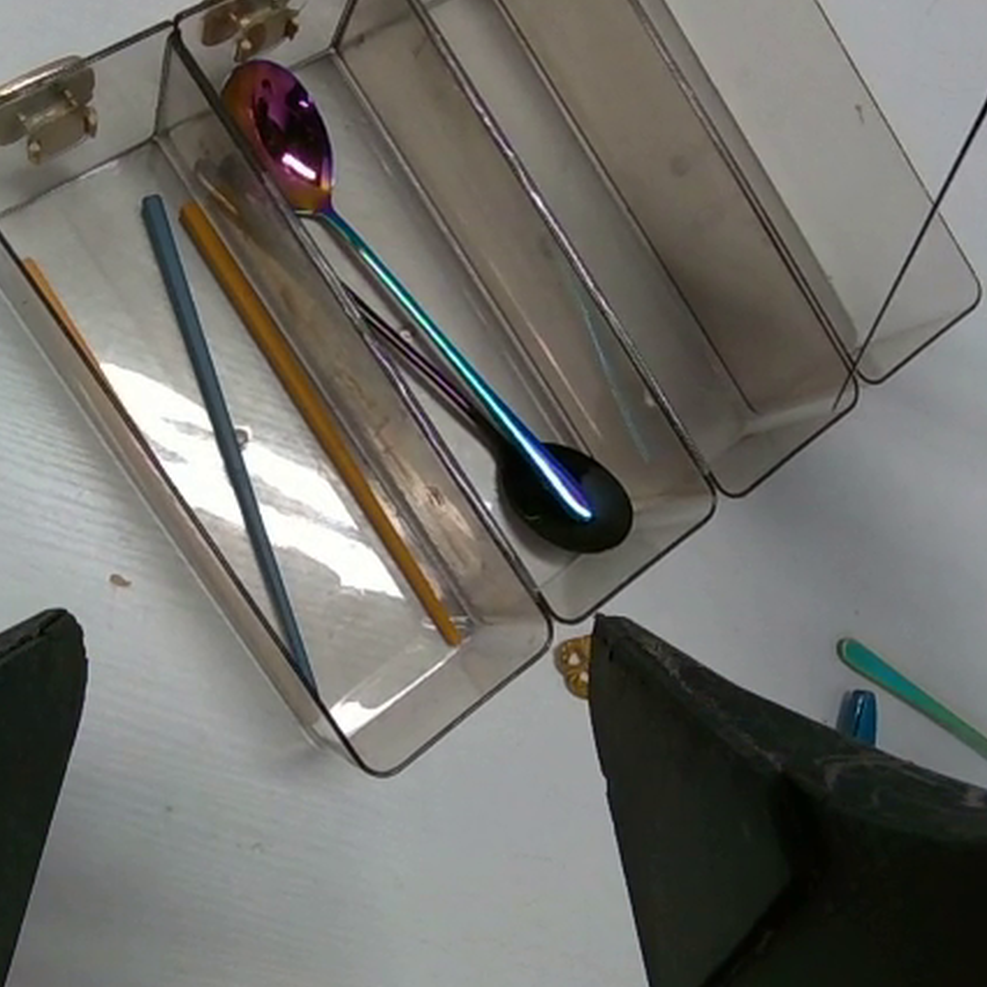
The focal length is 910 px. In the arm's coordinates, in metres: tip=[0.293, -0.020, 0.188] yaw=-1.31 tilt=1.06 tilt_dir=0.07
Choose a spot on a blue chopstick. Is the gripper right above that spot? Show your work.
Blue chopstick: pixel (158, 223)
Going straight down, the gripper lands at: (186, 649)
Offset right in the image ≈ -0.016 m
Offset up in the image ≈ 0.150 m
Image right, in the arm's axes = (cos(yaw), sin(yaw)) = (cos(-1.31), sin(-1.31)) = (0.258, -0.966)
Image up, in the arm's axes = (-sin(yaw), cos(yaw)) = (0.966, 0.258)
Move = offset right × image right + offset up × image up = -0.016 × (0.258, -0.966) + 0.150 × (0.966, 0.258) = (0.141, 0.054) m
Target = tip + move = (0.293, -0.020) + (0.141, 0.054) = (0.434, 0.034) m
Length of the move = √(0.141² + 0.054²) = 0.151 m
Lined up (within 0.02 m)? 0.151 ≥ 0.02, so no
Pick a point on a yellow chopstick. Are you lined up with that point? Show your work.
Yellow chopstick: pixel (209, 244)
Going straight down, the gripper lands at: (186, 649)
Offset right in the image ≈ 0.003 m
Offset up in the image ≈ 0.145 m
Image right, in the arm's axes = (cos(yaw), sin(yaw)) = (cos(-1.31), sin(-1.31)) = (0.258, -0.966)
Image up, in the arm's axes = (-sin(yaw), cos(yaw)) = (0.966, 0.258)
Move = offset right × image right + offset up × image up = 0.003 × (0.258, -0.966) + 0.145 × (0.966, 0.258) = (0.141, 0.035) m
Target = tip + move = (0.293, -0.020) + (0.141, 0.035) = (0.434, 0.015) m
Length of the move = √(0.141² + 0.035²) = 0.145 m
Lined up (within 0.02 m)? 0.145 ≥ 0.02, so no
